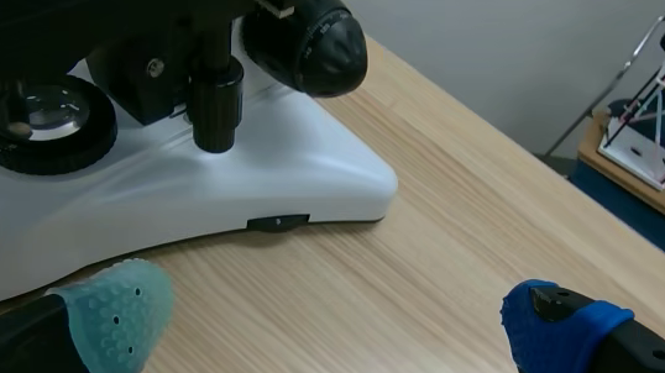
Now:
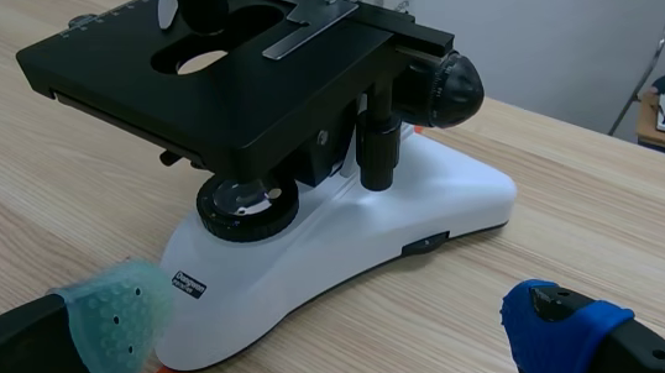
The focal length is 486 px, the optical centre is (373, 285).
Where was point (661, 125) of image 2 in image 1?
[602, 148]
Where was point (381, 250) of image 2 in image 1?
[219, 218]
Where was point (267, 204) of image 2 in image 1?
[69, 130]
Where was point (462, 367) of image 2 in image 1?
[273, 372]
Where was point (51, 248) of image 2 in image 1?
out of view
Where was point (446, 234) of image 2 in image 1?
[306, 217]
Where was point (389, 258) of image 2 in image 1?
[231, 229]
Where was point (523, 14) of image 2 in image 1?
out of view
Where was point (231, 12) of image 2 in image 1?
out of view
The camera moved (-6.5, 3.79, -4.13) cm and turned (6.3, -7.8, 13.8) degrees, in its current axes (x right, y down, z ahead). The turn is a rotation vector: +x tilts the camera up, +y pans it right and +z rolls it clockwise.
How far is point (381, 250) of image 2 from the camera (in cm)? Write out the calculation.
Same point in image 1: (219, 218)
Lens distortion: small
Corrected for the turn = (219, 218) rotated by (-6.3, 7.8, -13.8) degrees = (285, 302)
Shift in x = 285 - 381 = -96 px
Pixels from centre = 285 - 373 = -88 px
Depth = (focal length * move right - pixels from centre * move ahead) / shift = (486 * (-6.5) - (-88) * (-4.13)) / (-96) = (-3159 - 363.44) / (-96) = -3522.44 / (-96) = 36.7 cm
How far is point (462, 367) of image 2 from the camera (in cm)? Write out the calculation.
Same point in image 1: (273, 372)
Lens distortion: small
Corrected for the turn = (273, 372) rotated by (-6.3, 7.8, -13.8) degrees = (368, 440)
Shift in x = 368 - 462 = -94 px
Pixels from centre = 368 - 373 = -5 px
Depth = (focal length * move right - pixels from centre * move ahead) / shift = (486 * (-6.5) - (-5) * (-4.13)) / (-94) = (-3159 - 20.65) / (-94) = -3179.65 / (-94) = 33.8 cm
